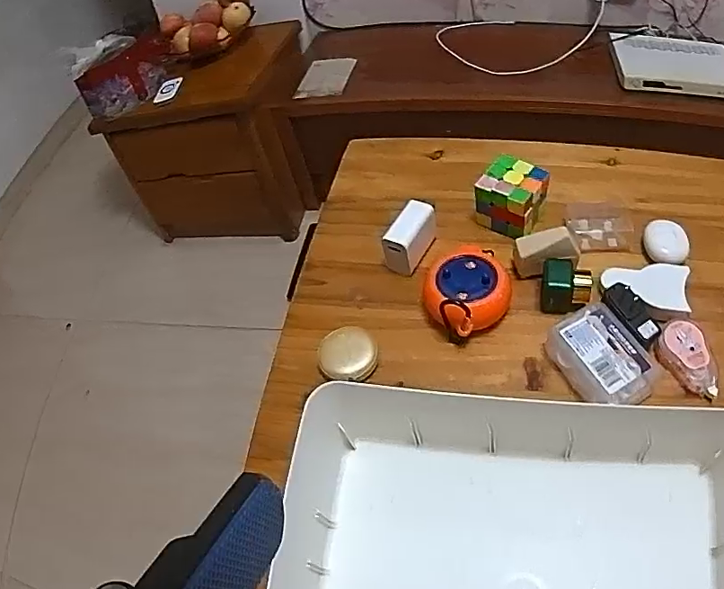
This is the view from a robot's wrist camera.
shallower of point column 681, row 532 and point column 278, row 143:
point column 681, row 532
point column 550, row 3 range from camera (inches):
52
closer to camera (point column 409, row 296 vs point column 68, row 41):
point column 409, row 296
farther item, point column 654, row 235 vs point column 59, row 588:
point column 59, row 588
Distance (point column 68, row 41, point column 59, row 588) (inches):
87
